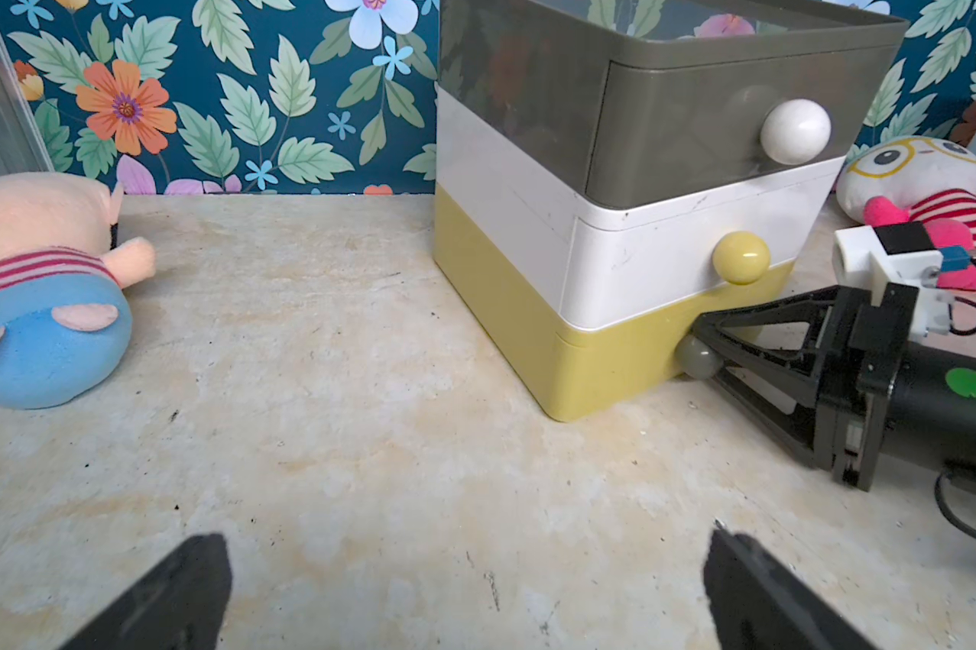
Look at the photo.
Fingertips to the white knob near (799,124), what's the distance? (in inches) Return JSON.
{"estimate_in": 9.3}
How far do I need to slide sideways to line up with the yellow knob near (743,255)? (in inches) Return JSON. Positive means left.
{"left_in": -5.7}
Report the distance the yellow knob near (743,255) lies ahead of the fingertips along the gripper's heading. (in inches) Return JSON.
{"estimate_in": 7.4}
